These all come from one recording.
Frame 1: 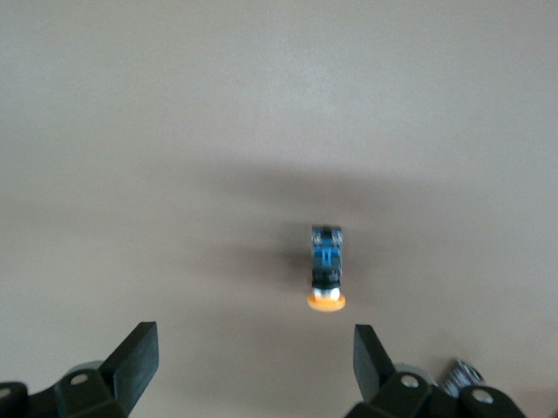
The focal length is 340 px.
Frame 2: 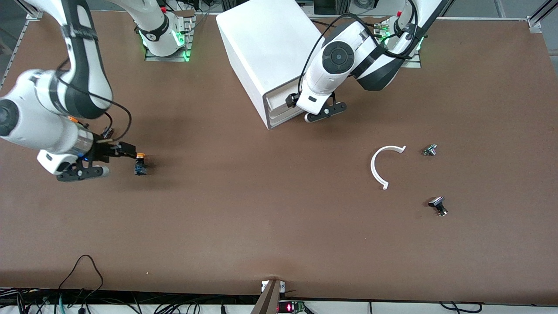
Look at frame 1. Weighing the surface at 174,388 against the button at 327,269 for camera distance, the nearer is the button at 327,269.
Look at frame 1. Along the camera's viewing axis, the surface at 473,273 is 34.9 cm out.
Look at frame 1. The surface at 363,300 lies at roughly 36.8 cm from the camera.
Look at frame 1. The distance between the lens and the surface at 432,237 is 34.5 cm.
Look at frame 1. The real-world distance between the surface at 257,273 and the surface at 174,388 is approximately 19.2 cm.
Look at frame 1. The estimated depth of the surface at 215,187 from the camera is 35.7 cm.
